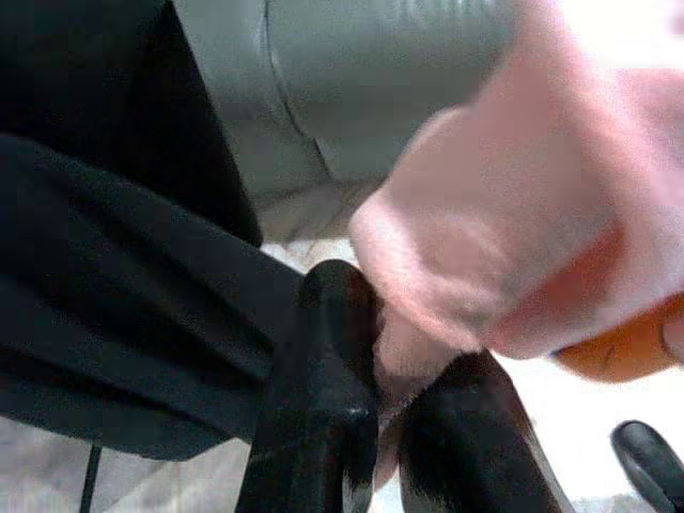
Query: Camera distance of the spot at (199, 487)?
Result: 71.3cm
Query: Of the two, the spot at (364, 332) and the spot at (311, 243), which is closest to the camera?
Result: the spot at (364, 332)
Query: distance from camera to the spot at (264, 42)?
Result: 48.7cm
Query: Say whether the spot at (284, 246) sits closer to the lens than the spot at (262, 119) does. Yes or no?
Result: no
